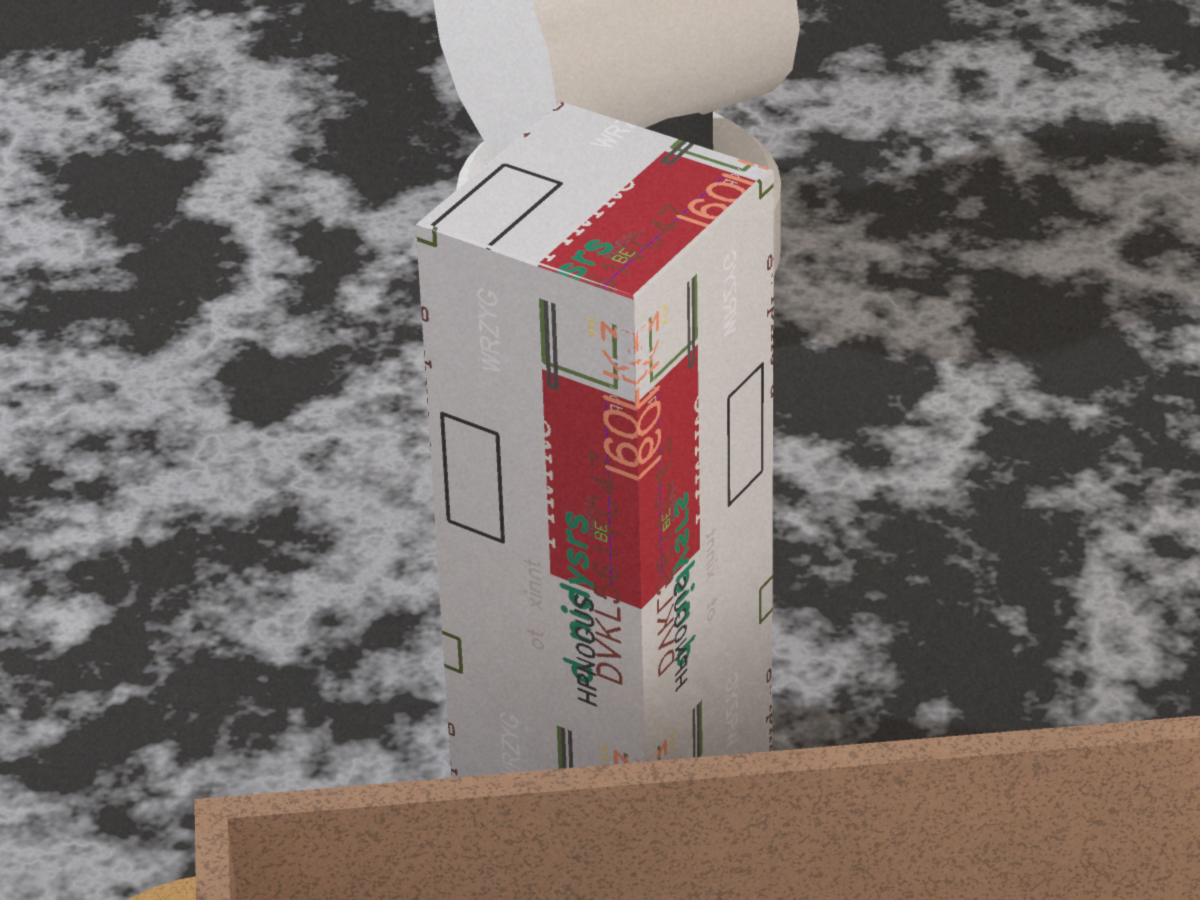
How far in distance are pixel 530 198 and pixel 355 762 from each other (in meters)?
0.216

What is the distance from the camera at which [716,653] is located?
1088 millimetres

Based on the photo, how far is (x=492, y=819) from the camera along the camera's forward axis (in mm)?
960

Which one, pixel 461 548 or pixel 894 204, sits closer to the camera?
pixel 461 548

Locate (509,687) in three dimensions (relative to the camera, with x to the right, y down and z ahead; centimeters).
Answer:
(-2.6, 6.7, 108.5)

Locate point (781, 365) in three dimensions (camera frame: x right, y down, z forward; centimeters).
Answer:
(6.1, -2.9, 130.1)

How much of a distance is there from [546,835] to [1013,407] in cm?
36.6

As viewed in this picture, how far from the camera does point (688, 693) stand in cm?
108.0

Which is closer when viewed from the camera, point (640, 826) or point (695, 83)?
point (640, 826)

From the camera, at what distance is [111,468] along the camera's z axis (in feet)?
4.148

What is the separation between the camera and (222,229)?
137.5 cm

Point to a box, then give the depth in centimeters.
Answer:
[602, 448], 101.0 centimeters

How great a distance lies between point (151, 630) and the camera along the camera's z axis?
1.197 metres

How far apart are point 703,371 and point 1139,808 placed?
0.163m

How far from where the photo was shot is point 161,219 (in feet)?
4.531

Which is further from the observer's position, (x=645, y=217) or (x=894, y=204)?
(x=894, y=204)

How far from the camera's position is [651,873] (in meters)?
0.976
